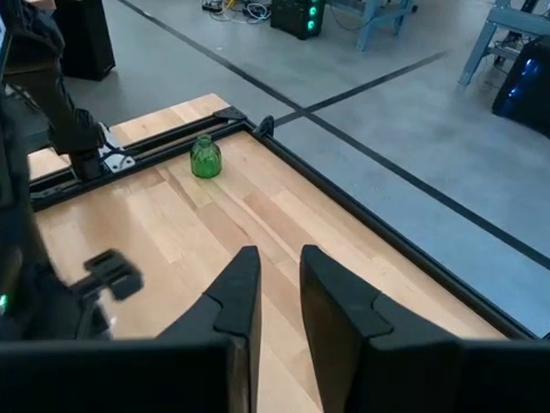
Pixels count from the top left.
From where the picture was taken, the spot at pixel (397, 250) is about 66.5cm away.
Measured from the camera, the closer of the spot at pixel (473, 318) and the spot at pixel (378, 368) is the spot at pixel (378, 368).
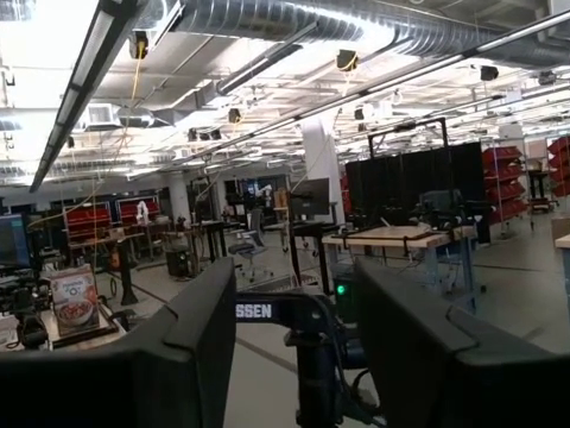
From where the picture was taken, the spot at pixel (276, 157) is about 579.1cm away.
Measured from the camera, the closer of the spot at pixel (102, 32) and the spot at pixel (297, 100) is the spot at pixel (102, 32).
